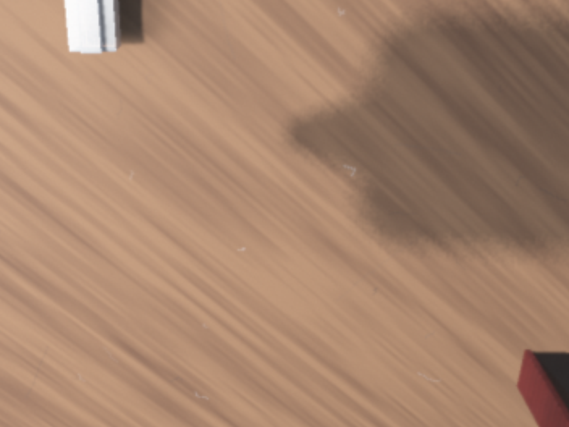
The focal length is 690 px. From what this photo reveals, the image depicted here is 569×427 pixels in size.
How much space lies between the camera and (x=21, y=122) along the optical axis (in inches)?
7.22

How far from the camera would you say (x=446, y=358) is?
0.22m

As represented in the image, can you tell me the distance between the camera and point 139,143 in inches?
7.37

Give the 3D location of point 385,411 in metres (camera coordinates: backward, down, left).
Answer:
(-0.228, 0.064, -0.033)

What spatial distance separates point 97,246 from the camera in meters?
0.20

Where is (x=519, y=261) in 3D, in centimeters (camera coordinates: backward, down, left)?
(-20.6, 1.4, -6.8)

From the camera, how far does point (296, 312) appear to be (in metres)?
0.21

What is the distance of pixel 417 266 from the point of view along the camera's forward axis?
8.10 inches

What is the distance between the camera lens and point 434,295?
8.27 inches

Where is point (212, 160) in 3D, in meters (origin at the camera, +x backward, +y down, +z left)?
(-0.190, -0.015, 0.020)

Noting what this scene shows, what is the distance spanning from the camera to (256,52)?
17.8 cm

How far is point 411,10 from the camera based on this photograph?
0.17 metres
